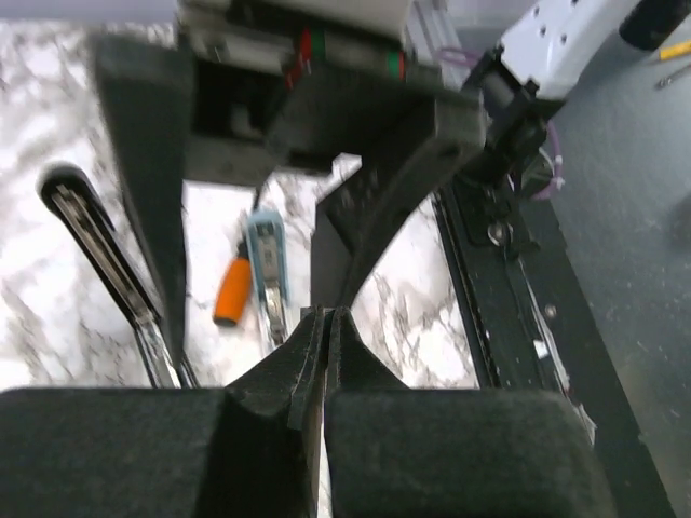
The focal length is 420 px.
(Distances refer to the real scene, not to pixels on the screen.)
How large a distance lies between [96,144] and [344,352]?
0.477 m

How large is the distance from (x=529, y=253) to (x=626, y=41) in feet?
1.461

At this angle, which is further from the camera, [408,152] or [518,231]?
[518,231]

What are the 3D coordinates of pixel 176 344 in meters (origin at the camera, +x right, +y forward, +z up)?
(-0.065, 0.160, -0.031)

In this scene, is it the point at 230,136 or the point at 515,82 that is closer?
the point at 230,136

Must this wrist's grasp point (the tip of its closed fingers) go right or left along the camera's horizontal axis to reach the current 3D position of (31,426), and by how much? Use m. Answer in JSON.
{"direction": "left", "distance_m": 0.018}

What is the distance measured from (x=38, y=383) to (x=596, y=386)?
50.4 cm

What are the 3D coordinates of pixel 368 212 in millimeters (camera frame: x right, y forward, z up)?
(7, 155, 19)

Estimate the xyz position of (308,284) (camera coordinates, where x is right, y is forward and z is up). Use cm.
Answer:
(-4.0, 42.0, -2.0)

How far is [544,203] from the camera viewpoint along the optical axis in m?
0.496

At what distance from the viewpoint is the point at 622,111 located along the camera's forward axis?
1.904ft

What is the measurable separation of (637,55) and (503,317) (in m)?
0.510

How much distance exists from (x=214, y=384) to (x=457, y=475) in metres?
0.371

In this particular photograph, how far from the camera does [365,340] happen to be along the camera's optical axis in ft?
1.317

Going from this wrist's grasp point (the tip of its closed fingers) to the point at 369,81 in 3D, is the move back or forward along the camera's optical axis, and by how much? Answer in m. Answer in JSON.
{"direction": "back", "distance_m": 0.032}

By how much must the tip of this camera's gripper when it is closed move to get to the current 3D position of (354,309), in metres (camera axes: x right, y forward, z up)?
(0.012, 0.265, -0.025)

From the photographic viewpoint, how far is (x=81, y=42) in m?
0.520

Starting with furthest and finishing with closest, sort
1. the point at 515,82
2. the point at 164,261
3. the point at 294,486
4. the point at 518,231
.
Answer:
the point at 518,231
the point at 515,82
the point at 164,261
the point at 294,486

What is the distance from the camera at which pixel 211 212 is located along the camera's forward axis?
1.445ft

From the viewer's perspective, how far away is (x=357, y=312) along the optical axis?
1.354ft

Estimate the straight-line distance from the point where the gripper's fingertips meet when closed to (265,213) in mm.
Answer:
189

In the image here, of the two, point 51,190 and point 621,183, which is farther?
point 621,183

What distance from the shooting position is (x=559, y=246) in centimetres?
47.3

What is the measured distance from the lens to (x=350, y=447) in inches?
1.27

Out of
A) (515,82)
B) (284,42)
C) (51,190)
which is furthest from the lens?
(515,82)

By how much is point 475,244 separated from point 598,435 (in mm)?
215

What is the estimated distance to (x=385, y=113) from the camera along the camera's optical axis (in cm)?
13.4
